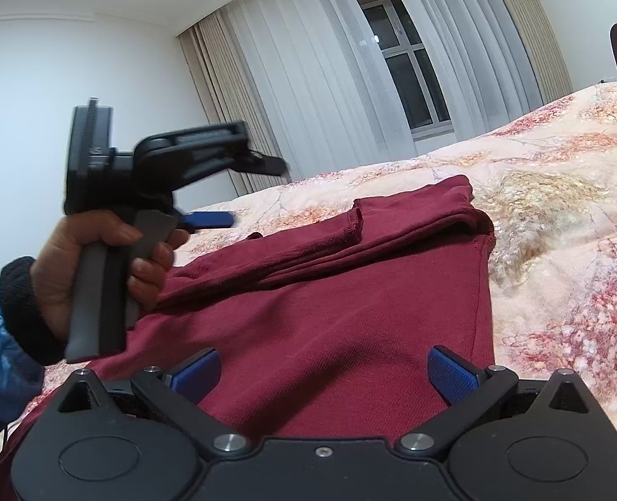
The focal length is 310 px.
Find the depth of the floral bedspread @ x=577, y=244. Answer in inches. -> Around 6.9 inches.
